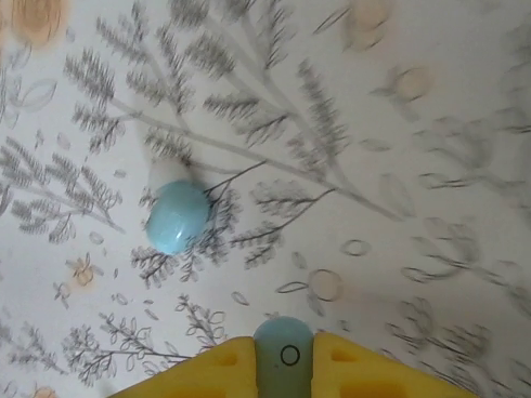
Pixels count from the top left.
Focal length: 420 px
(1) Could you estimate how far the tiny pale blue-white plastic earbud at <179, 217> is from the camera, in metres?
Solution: 0.116 m
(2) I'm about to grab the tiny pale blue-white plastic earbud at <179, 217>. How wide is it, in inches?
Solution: 0.6 in
